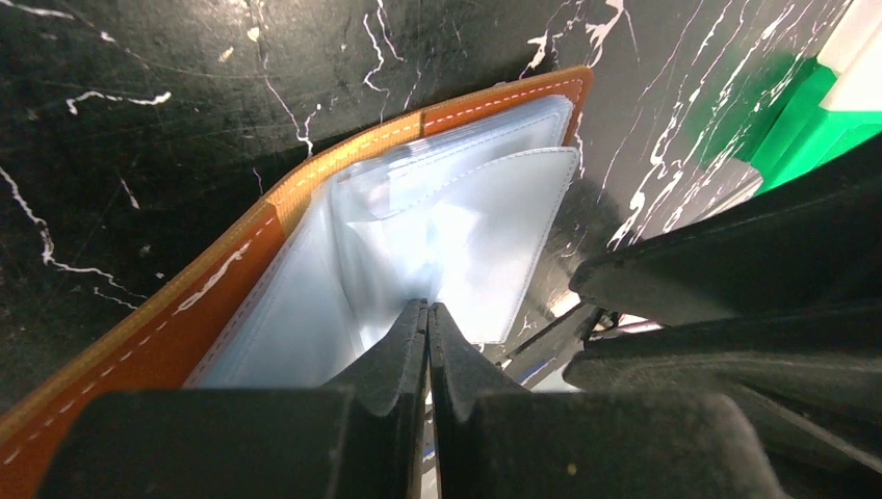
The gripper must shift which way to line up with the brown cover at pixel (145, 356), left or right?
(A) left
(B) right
A
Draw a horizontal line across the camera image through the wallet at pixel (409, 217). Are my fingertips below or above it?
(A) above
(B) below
B
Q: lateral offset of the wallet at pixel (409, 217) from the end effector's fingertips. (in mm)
left by 4 millimetres
